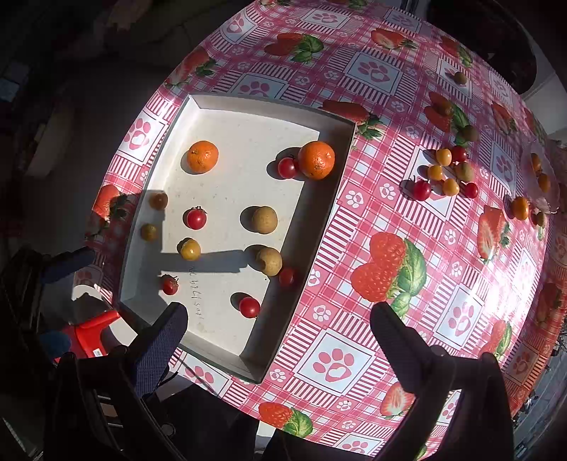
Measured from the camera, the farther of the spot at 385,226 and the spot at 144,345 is the spot at 385,226.
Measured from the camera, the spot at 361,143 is 0.22 metres away.
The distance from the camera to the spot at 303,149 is 0.20 metres.
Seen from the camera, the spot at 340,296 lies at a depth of 0.22 metres.
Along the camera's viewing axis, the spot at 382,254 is 0.21 metres out.
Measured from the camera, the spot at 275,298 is 0.23 metres away.
